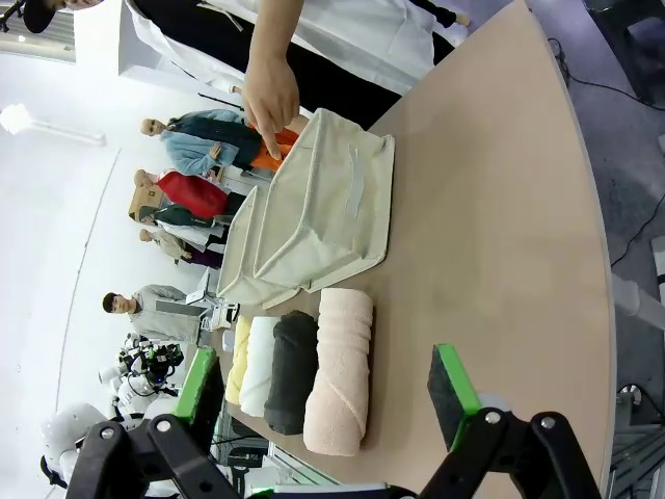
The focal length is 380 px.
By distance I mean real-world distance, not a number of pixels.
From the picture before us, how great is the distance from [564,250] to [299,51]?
0.697 m

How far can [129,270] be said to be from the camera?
455.8 centimetres

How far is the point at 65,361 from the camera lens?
3735mm

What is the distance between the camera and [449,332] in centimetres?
37.6

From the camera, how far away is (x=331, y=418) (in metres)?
0.428

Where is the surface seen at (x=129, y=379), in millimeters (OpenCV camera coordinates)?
(-693, 420, 1101)

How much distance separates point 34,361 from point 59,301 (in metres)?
0.857

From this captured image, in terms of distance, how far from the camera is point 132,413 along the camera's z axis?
1.056m

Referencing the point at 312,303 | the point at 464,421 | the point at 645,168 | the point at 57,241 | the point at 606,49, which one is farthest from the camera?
the point at 57,241

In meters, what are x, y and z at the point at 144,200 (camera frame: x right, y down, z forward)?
(-2.526, -0.754, 4.578)

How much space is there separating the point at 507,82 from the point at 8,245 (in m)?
5.569

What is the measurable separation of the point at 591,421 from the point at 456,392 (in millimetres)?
196

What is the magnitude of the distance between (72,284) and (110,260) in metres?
0.642

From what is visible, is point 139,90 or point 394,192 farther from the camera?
point 139,90

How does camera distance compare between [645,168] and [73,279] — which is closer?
[645,168]

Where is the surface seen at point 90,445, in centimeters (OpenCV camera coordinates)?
(-6.5, 5.0, 7.6)

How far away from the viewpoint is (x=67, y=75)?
319.2 cm

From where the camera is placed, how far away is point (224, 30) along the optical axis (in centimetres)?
69.3

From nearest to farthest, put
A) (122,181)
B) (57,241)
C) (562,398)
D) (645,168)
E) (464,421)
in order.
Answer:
(464,421) < (562,398) < (645,168) < (57,241) < (122,181)

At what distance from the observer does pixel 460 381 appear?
113mm

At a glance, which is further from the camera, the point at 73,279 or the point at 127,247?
the point at 127,247

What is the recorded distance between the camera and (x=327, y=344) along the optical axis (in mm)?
474

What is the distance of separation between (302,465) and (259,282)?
527 millimetres
